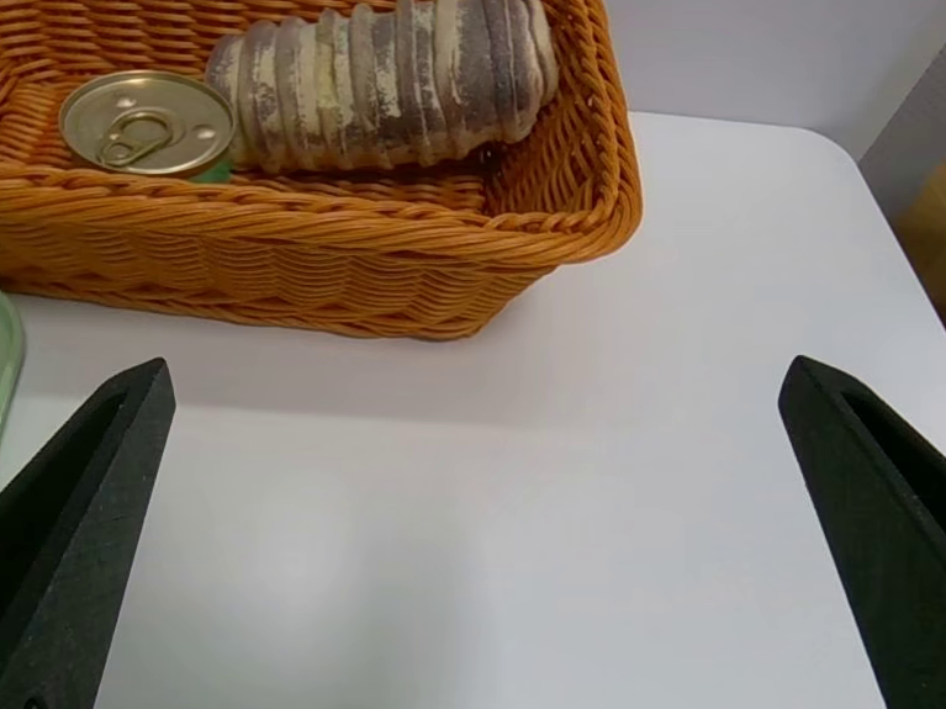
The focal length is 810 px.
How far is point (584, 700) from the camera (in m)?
0.26
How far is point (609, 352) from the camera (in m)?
0.36
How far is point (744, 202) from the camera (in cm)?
42.9
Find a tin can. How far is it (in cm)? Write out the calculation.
Pixel: (143, 121)
Edges: (61, 111), (233, 134)
Apparent size = √((233 − 61)² + (134 − 111)²) = 174 px
Real size ≈ 6.7 cm
Depth = focal length × real size ÷ apparent size = 810 × 6.7 ÷ 174 = 31.2 cm
